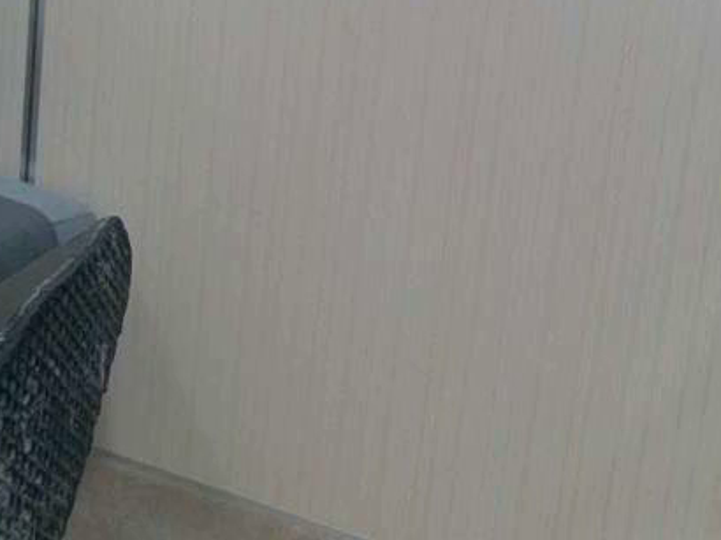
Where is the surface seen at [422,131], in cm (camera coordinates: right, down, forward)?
(7.8, -12.8, 104.7)

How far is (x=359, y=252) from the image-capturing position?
1096 mm

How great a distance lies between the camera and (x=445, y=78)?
102.8 centimetres

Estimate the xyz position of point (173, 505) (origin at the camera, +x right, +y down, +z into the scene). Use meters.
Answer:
(-0.244, 0.232, 1.159)

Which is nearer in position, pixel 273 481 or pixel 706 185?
pixel 706 185

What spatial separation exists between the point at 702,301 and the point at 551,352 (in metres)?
0.183

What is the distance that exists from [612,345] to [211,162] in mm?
538

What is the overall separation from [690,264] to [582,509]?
26.6 cm

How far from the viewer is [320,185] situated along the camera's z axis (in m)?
1.096

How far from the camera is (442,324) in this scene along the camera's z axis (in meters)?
1.080

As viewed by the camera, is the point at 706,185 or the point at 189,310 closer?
the point at 706,185

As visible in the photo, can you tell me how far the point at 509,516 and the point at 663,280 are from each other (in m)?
0.300

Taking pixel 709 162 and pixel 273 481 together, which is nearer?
pixel 709 162

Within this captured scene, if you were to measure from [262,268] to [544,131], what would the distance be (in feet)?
1.275

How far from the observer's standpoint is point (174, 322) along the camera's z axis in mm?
1188

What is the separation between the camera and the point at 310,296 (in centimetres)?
112.6

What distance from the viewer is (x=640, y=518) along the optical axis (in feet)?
3.438

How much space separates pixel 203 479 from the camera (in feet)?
3.991

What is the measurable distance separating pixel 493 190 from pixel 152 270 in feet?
1.558

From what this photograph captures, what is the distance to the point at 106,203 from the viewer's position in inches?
47.15

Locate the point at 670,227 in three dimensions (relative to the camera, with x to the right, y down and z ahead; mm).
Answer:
(362, -37, 980)
